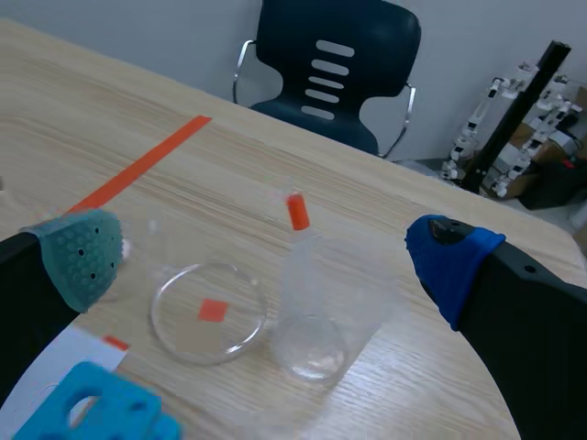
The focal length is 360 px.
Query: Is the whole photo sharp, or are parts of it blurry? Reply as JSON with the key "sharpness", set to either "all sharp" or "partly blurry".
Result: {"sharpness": "partly blurry"}
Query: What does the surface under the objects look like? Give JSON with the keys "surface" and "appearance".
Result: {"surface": "table", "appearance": "light wood grain"}
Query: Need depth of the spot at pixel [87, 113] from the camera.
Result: roughly 455 millimeters
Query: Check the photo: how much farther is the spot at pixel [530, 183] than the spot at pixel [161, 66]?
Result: roughly 772 millimeters
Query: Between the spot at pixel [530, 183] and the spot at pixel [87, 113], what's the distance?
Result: roughly 2140 millimeters
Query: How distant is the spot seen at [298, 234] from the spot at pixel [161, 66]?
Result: roughly 1157 millimeters
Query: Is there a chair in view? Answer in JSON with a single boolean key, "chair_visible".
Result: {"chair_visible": true}
